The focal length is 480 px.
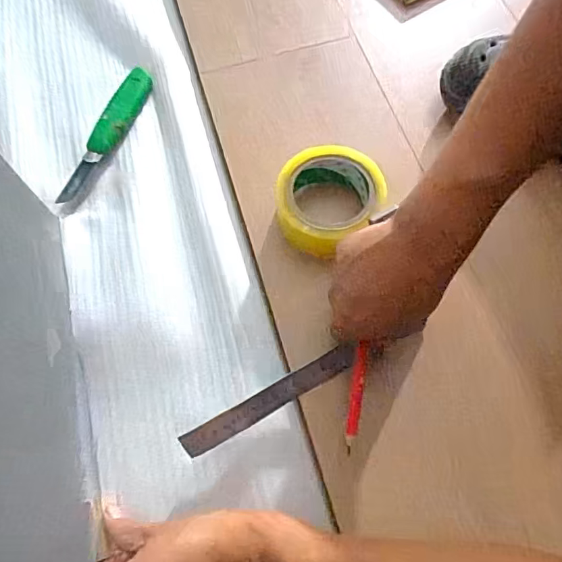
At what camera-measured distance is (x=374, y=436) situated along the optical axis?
42.8 centimetres

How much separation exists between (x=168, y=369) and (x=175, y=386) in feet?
0.059

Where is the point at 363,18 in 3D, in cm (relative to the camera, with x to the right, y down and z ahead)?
(10.2, -32.5, 59.5)

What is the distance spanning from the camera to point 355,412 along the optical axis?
0.402 metres

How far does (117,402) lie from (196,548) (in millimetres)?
162

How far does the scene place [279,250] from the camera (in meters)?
0.493

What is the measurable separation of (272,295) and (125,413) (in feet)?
0.579

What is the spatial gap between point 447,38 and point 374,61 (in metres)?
0.101

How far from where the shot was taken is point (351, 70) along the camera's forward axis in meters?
0.593

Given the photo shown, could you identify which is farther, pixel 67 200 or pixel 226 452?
pixel 67 200

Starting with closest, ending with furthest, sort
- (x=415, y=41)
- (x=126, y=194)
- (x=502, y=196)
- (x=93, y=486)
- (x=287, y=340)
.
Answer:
1. (x=502, y=196)
2. (x=93, y=486)
3. (x=287, y=340)
4. (x=126, y=194)
5. (x=415, y=41)

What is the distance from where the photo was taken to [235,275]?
49.1cm

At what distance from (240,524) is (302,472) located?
3.63 inches

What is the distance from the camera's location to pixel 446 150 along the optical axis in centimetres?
32.4

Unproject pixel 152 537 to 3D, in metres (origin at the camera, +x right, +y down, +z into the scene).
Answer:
(-0.092, 0.184, 0.345)

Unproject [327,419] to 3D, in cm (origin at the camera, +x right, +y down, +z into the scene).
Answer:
(4.3, 12.6, 43.6)

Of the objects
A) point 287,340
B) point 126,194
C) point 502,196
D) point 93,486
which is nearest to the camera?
point 502,196

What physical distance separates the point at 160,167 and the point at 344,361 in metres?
0.297

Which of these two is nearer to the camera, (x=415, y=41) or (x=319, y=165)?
(x=319, y=165)

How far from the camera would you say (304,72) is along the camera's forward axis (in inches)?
23.34

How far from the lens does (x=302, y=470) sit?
16.60 inches

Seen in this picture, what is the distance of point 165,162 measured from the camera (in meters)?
0.540

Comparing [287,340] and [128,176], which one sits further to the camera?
[128,176]
